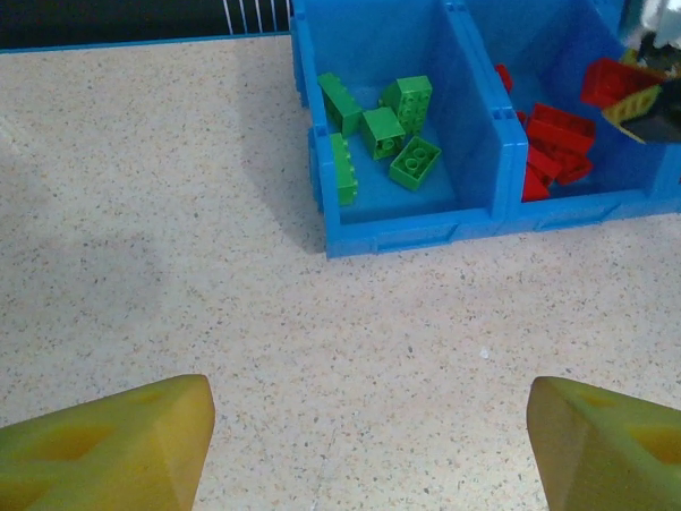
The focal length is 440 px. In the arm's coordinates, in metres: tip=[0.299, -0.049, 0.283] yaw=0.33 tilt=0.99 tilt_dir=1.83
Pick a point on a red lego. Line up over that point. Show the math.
Red lego: at (610, 81)
Spot straight below the gripper: (334, 463)
Offset right in the image: about 0.208 m
Offset up in the image: about 0.272 m
Image right, in the arm's axes = (cos(yaw), sin(yaw)) = (cos(0.33), sin(0.33)) = (0.946, 0.324)
Image up, in the arm's axes = (-sin(yaw), cos(yaw)) = (-0.324, 0.946)
Move = offset right * image right + offset up * image up = 0.208 * (0.946, 0.324) + 0.272 * (-0.324, 0.946) = (0.109, 0.325) m
Target = tip + move = (0.299, -0.049) + (0.109, 0.325) = (0.408, 0.276) m
Length of the move = sqrt(0.109^2 + 0.325^2) = 0.343 m
Lined up to begin with (within 0.02 m)? 0.343 >= 0.02, so no
